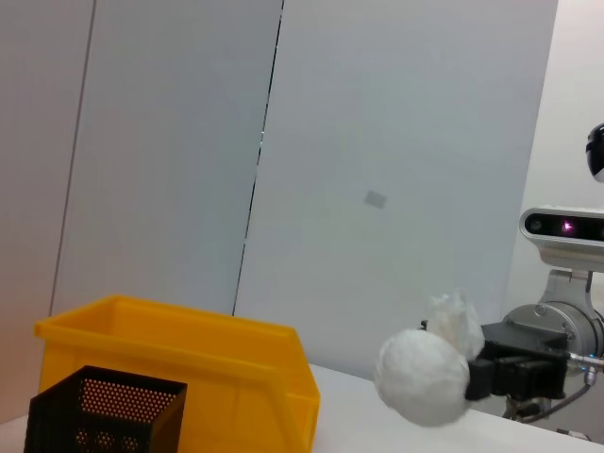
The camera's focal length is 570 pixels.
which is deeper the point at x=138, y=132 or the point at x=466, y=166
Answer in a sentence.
The point at x=466, y=166 is further away.

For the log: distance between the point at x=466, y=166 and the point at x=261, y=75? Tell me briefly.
33.6 cm or so.

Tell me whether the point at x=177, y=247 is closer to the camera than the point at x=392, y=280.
Yes

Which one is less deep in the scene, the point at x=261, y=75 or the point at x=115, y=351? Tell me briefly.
The point at x=115, y=351, it seems.

